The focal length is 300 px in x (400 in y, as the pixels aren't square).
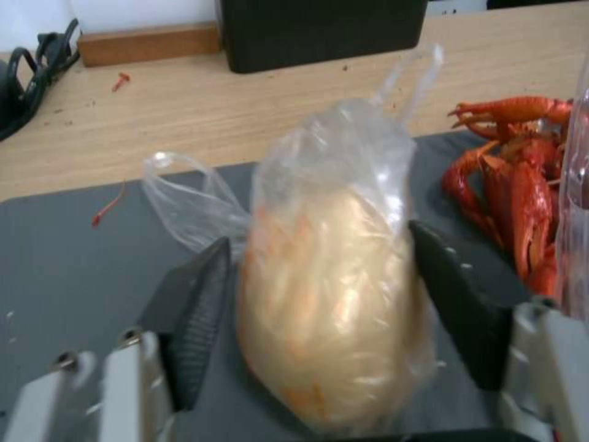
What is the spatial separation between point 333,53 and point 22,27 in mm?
369

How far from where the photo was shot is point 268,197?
0.128 m

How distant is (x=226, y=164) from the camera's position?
0.217 m

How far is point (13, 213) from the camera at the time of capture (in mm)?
185

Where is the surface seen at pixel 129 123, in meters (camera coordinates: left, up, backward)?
(0.143, 0.067, -0.255)

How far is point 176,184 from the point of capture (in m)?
0.201

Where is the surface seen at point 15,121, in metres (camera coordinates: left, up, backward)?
(0.239, 0.067, -0.251)

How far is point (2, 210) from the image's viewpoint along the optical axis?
0.187 m

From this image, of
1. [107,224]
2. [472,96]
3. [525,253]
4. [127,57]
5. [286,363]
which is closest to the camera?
[286,363]

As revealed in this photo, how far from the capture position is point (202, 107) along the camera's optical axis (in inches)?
10.73

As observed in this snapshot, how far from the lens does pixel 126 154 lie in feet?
0.743

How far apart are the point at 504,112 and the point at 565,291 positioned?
111mm

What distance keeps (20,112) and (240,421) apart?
29.2 centimetres

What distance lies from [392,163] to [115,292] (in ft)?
0.465

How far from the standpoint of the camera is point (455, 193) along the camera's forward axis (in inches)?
6.94

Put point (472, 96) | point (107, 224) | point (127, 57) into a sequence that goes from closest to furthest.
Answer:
point (107, 224), point (472, 96), point (127, 57)

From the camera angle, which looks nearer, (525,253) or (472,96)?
(525,253)

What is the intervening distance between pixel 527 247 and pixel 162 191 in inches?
8.05

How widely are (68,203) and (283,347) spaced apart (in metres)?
0.174

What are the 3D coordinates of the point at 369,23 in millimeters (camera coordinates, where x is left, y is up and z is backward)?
(-81, 167, -325)

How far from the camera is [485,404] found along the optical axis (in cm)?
11.6

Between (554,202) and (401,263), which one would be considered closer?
(401,263)

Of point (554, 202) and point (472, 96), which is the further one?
point (472, 96)
